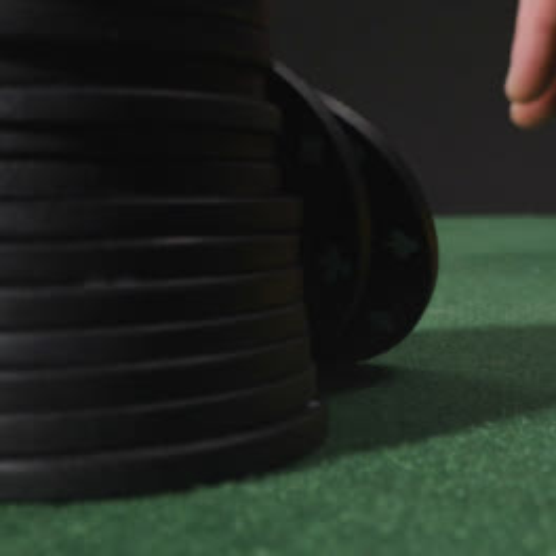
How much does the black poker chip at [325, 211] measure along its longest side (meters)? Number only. 0.039
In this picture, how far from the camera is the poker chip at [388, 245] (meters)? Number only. 0.204
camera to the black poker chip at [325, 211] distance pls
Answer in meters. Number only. 0.198
